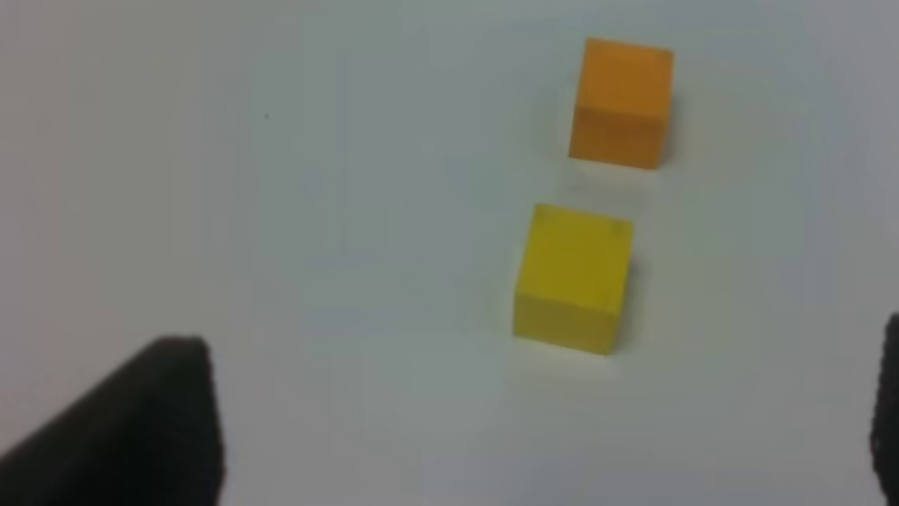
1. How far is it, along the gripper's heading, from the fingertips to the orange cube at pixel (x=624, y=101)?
28.7 cm along the approach axis.
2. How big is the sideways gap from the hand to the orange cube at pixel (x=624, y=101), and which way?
From here, 5.8 cm right.
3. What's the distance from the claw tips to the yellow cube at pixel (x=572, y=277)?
About 24.5 cm.
